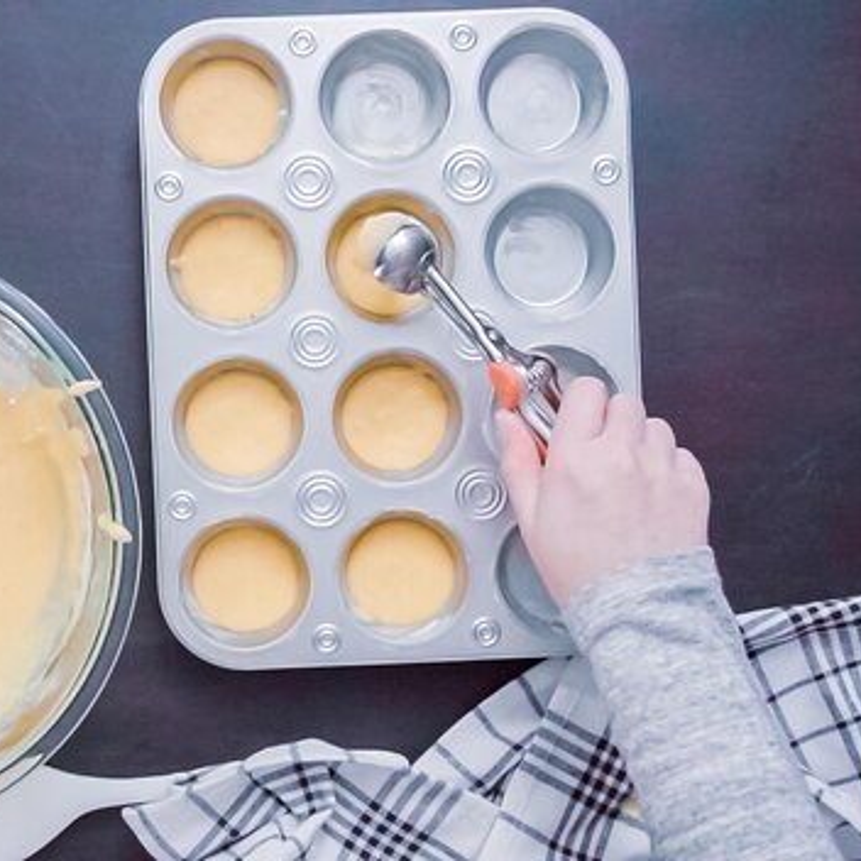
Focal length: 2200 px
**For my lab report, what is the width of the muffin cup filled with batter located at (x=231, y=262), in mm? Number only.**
69

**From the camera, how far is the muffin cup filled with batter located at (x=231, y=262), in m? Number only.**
1.197

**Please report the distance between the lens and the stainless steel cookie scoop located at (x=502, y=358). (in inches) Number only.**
45.6

